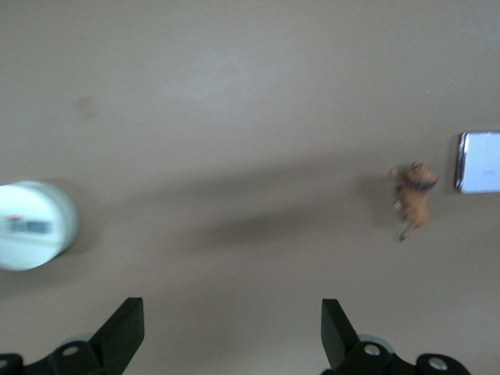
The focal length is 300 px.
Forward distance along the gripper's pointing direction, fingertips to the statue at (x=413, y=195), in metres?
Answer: 0.243 metres.
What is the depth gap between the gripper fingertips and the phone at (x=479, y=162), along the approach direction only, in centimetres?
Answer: 27.7 centimetres.
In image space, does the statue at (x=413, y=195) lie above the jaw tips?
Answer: Yes.
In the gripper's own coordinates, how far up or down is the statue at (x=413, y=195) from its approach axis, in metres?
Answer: Up by 0.035 metres.
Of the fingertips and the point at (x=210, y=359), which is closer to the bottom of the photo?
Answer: The point at (x=210, y=359).
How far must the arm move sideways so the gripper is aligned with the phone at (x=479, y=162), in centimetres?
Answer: Right by 33.7 centimetres.
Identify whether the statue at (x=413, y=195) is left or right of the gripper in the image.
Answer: Right.
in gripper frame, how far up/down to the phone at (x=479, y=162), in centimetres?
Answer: Up by 8.0 centimetres.
